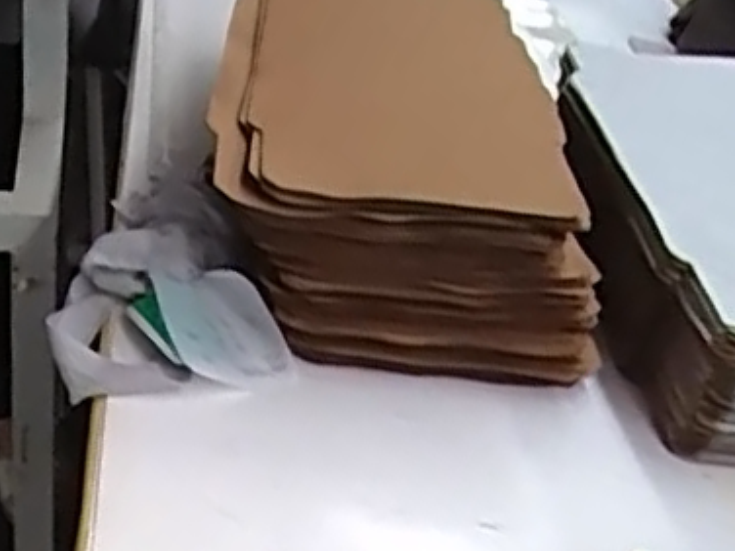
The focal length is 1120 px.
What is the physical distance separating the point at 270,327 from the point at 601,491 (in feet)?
0.661

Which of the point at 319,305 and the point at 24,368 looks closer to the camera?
the point at 319,305

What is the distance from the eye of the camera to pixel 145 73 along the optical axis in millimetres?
922

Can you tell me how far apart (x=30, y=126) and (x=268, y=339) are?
493 millimetres

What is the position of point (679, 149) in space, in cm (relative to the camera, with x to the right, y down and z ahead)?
(24.9, -10.0, 90.2)

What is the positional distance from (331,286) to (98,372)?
0.131 m

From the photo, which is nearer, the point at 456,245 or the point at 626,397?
the point at 456,245

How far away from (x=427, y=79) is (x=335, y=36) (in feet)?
0.325

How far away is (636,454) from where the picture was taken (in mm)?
620

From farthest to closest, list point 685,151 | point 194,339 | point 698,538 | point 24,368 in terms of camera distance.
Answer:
1. point 24,368
2. point 685,151
3. point 194,339
4. point 698,538

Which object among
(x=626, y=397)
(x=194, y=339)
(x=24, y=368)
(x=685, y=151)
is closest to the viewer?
(x=194, y=339)

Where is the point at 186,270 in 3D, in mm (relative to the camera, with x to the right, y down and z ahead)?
(-101, -3, 630)

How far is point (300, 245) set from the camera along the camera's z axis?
0.605 meters

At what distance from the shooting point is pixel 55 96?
1.037 metres

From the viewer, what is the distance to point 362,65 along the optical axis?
84.2 cm

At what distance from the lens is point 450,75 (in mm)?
797

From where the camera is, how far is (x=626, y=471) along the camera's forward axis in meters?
0.602

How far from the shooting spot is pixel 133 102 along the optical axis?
0.893 m

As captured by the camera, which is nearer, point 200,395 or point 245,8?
point 200,395

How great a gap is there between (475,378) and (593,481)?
9.7cm

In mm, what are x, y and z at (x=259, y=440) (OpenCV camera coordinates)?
(-56, 85, 575)

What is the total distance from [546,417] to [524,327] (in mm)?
54

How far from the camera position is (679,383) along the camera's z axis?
632mm
